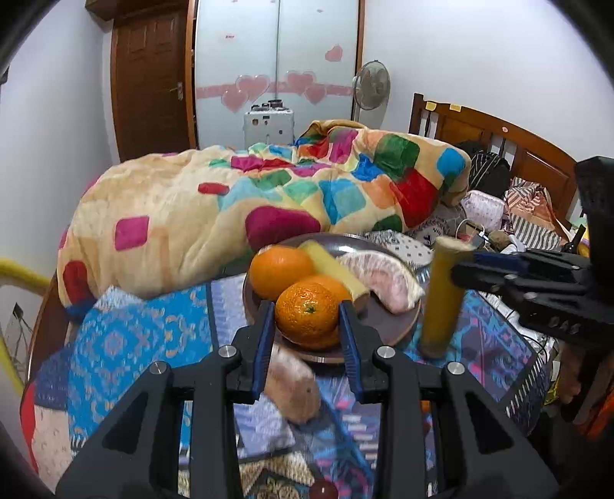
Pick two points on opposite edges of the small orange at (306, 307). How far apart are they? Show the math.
Real span ~ 3.5 cm
Edges: (306, 282), (307, 348)
Span in the image = sqrt((307 - 306)**2 + (348 - 282)**2) = 66 px
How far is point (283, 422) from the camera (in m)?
0.149
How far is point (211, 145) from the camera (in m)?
1.730
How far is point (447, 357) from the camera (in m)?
0.190
